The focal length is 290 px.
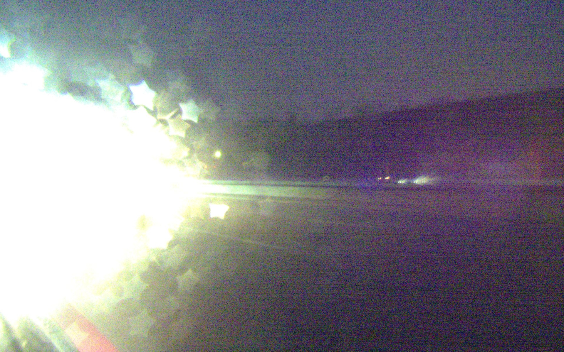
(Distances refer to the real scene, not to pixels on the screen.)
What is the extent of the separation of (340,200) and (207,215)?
7016 mm

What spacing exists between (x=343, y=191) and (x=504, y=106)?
36.5 meters

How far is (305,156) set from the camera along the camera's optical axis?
51.9m

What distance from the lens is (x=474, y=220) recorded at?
10.1 meters

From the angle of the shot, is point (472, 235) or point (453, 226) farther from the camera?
point (453, 226)

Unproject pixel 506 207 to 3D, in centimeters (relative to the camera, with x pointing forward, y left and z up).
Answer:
(1074, -839, -115)

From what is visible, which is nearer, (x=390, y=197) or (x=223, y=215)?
(x=223, y=215)

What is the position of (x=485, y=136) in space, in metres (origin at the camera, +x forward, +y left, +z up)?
(35.34, -25.08, 4.54)

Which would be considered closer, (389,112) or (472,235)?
(472,235)

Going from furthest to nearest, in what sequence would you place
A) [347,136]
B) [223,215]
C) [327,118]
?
[347,136]
[327,118]
[223,215]

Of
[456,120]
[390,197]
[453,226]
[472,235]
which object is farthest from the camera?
[456,120]

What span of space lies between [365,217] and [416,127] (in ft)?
119

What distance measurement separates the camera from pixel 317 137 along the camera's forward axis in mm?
54555

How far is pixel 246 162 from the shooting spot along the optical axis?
66.0 metres

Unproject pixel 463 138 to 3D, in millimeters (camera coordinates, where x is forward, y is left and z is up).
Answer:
(36356, -23088, 4355)

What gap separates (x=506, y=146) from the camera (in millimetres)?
32615

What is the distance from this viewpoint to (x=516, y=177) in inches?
1188

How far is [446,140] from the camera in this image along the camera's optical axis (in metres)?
37.6

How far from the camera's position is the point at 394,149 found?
41065 millimetres

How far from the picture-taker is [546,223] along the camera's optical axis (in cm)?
902

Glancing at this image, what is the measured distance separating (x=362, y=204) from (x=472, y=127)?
3058cm

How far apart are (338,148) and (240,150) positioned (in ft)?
121

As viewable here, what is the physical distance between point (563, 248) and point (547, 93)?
4179 cm
